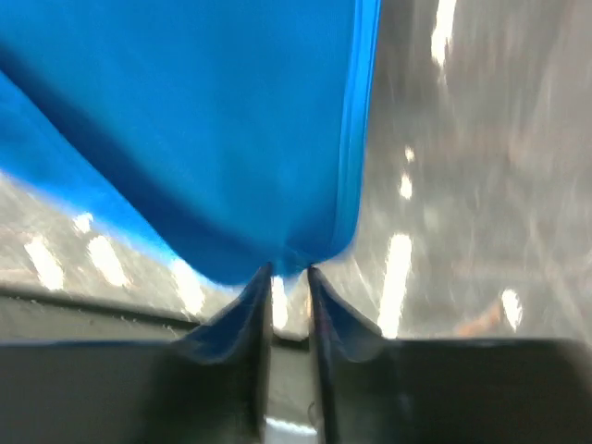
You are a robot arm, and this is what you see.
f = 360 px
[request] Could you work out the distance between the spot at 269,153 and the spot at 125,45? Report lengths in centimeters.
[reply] About 7.9 centimeters.
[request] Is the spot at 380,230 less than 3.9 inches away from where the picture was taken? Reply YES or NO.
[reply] NO.
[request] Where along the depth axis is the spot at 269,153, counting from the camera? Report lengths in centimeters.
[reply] About 17.4 centimeters.
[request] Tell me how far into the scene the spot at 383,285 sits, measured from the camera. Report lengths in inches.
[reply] About 8.4 inches.
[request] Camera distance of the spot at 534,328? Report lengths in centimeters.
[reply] About 20.7 centimeters.
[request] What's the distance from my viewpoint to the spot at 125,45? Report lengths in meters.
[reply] About 0.159 meters.
